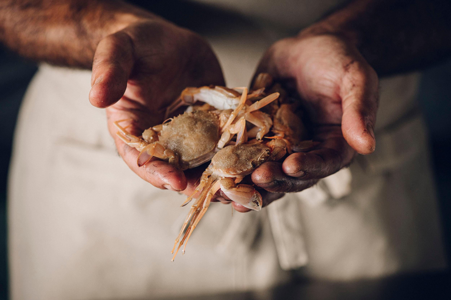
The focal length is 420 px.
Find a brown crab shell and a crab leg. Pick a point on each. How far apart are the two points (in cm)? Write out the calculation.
Brown crab shell: pixel (191, 137), depth ≈ 29.4 cm
Crab leg: pixel (192, 216), depth ≈ 27.3 cm
Difference across the image ≈ 5.2 cm
Depth difference = 29.4 − 27.3 = 2.1 cm
Straight-line distance = √(difference across the image² + depth difference²) = √(5.2² + 2.1²) = 5.6 cm
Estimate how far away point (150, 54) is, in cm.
31.5
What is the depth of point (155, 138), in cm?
29.7
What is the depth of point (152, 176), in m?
0.27
